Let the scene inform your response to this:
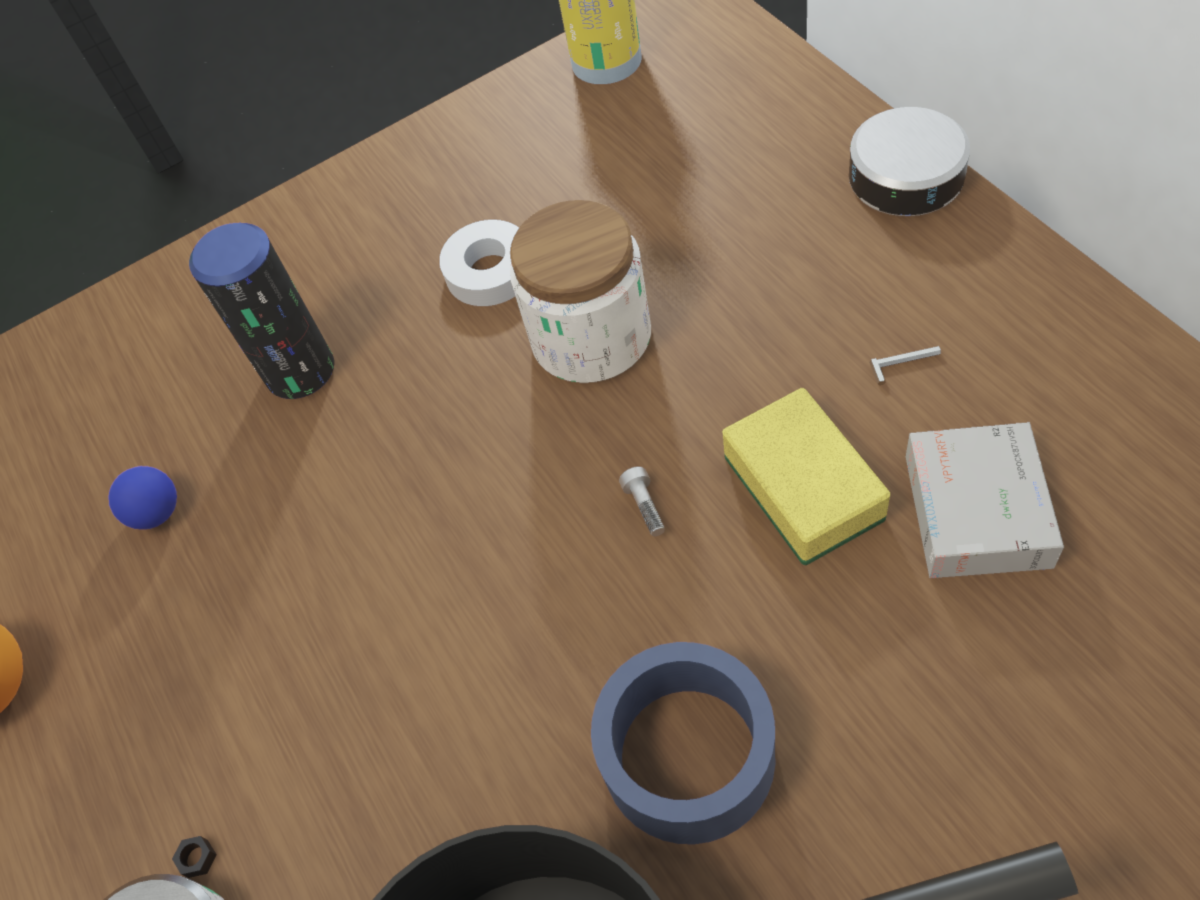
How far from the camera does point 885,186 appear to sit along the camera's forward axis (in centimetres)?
80.9

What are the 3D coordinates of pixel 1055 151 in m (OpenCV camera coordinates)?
(0.390, -0.256, 0.964)

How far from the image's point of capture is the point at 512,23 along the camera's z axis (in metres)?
2.412

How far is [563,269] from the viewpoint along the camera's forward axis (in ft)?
2.348

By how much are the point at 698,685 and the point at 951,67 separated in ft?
2.177

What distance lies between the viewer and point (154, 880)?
1.996ft

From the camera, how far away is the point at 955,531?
0.660 m

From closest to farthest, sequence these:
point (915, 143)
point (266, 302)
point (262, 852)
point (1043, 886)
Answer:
point (1043, 886), point (262, 852), point (266, 302), point (915, 143)

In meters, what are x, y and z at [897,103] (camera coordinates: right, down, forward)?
(0.296, -0.345, 1.122)

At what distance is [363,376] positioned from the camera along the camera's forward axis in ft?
2.690

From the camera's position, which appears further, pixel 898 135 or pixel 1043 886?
pixel 898 135

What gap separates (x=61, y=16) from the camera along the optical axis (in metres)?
1.989

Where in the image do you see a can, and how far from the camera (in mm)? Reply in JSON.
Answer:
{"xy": [908, 161], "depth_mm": 813}

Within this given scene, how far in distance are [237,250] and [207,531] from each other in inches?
7.59

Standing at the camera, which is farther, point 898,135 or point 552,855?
point 898,135

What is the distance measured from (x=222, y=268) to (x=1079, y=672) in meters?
0.567

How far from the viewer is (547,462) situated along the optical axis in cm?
75.9

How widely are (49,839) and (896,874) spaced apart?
48.7 centimetres

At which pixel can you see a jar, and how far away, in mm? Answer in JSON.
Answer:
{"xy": [580, 290], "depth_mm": 707}
